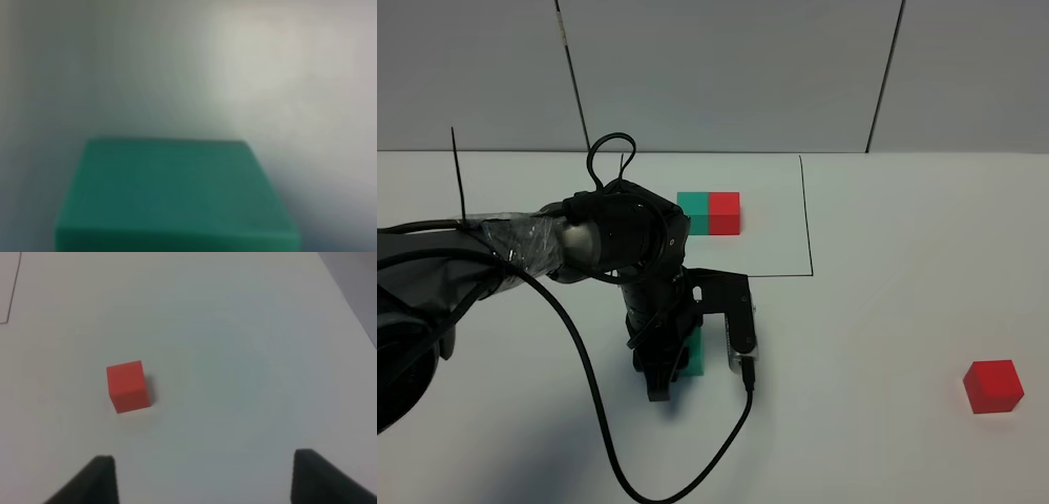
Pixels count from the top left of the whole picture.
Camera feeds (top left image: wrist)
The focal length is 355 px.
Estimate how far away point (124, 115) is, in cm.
10.0
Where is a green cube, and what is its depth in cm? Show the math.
Pixel: (174, 228)
Opposite edges: (56, 233), (296, 233)
Span in the image = 296 - 56 = 240 px
True span ≈ 4.3 cm
Depth = focal length × true span / span in the image = 355 × 4.3 / 240 = 6.4 cm
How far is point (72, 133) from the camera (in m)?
0.10
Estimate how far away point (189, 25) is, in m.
0.09
